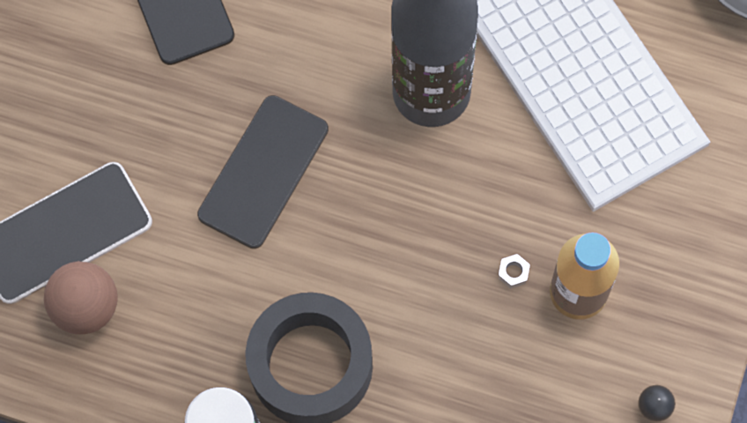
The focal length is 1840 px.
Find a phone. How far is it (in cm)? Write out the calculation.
Pixel: (262, 172)
Opposite edges: (225, 235), (300, 108)
Span in pixels = √((300 − 225)² + (235 − 108)²) = 147 px
Real span ≈ 14.3 cm
Depth = focal length × real span ÷ span in pixels = 1840 × 14.3 ÷ 147 = 179.0 cm
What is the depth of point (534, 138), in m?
1.752
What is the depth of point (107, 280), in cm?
166.3
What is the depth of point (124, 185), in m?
1.735
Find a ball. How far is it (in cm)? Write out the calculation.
Pixel: (80, 298)
Opposite edges: (44, 298), (117, 298)
Span in pixels = 117 − 44 = 73 px
Real span ≈ 6.5 cm
Depth = focal length × real span ÷ span in pixels = 1840 × 6.5 ÷ 73 = 163.8 cm
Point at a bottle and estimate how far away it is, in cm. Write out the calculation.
Pixel: (584, 276)
Opposite edges: (555, 266), (612, 285)
Span in pixels = √((612 − 555)² + (285 − 266)²) = 60 px
Real span ≈ 5.3 cm
Depth = focal length × real span ÷ span in pixels = 1840 × 5.3 ÷ 60 = 162.5 cm
